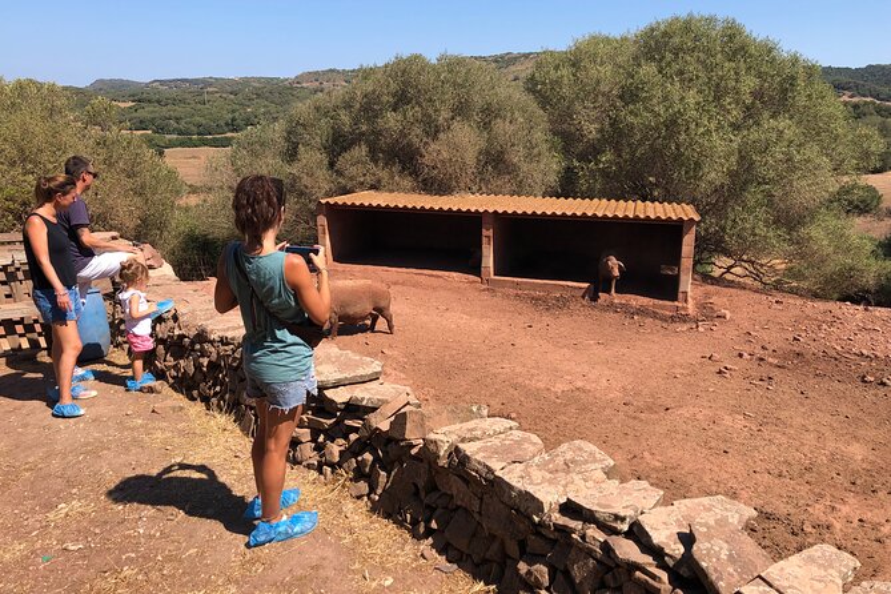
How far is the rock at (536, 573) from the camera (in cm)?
352.5
